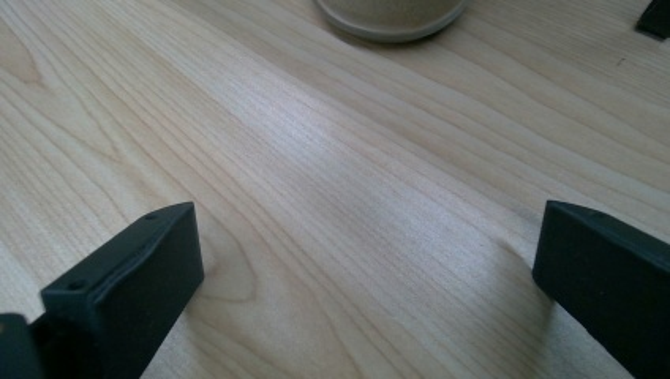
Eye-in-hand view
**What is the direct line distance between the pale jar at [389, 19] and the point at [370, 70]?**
0.8 inches

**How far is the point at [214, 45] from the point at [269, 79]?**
1.1 inches

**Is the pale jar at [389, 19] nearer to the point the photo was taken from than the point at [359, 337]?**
no

